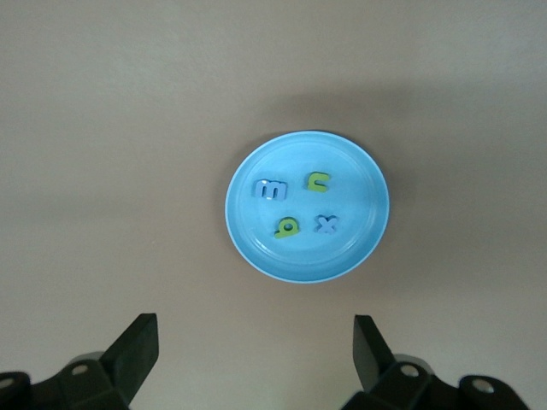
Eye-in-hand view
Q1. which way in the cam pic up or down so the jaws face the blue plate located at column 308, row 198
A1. up

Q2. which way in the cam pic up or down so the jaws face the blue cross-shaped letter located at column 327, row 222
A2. up

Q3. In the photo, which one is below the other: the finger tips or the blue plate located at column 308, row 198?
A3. the finger tips

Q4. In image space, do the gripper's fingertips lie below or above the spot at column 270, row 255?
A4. below

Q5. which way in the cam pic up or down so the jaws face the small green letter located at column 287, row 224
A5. up

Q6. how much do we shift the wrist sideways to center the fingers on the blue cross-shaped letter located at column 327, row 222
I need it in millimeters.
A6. right: 76 mm

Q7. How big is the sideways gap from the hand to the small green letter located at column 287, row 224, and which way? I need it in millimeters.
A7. right: 25 mm

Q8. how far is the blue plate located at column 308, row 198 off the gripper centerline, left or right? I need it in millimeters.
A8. right: 51 mm

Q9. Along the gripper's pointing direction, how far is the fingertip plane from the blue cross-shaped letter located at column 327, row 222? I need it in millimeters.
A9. around 266 mm

